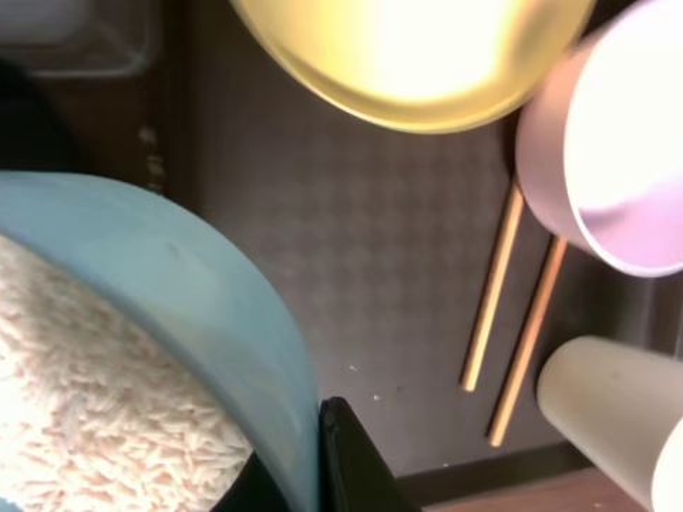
(1) Camera-to-spot at (238, 20) range?
A. 16 inches
B. 8 inches
Solution: B
(2) Tell me the distance from the camera to the spot at (332, 88).
A. 8 inches
B. 18 inches
C. 39 inches
Solution: A
(3) For this image, determine the depth of the spot at (503, 370).
A. 11 inches
B. 15 inches
C. 22 inches
Solution: A
(4) how far away is the spot at (76, 480) from the camera in this shot
A. 6 inches
B. 4 inches
Solution: B
(5) Q: distance between the spot at (332, 88) and the spot at (503, 370)?
A. 7 inches
B. 5 inches
C. 11 inches
D. 3 inches
Solution: A
(6) Guess how far the spot at (487, 443) is from the lens.
A. 21 inches
B. 11 inches
Solution: B
